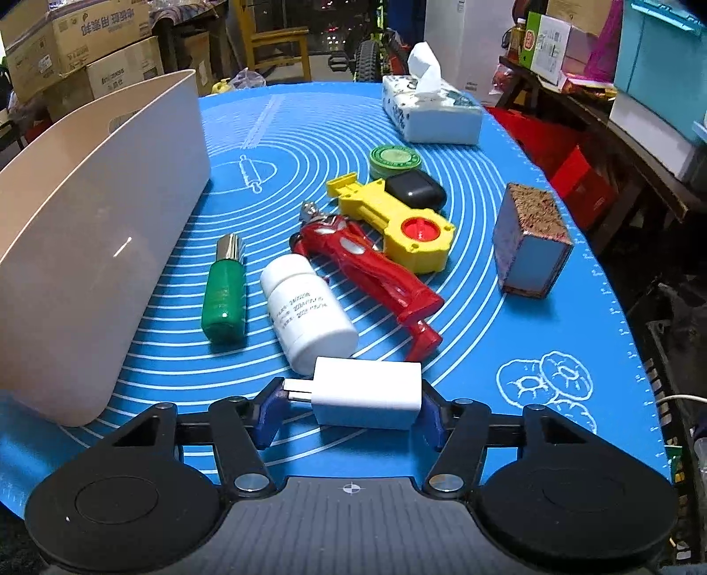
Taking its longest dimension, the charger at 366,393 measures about 5.3cm.
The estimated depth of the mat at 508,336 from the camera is 18.6cm.
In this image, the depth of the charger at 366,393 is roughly 12.1cm.
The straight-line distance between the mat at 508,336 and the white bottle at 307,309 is 12.2cm.
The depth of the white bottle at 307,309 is 15.3cm.
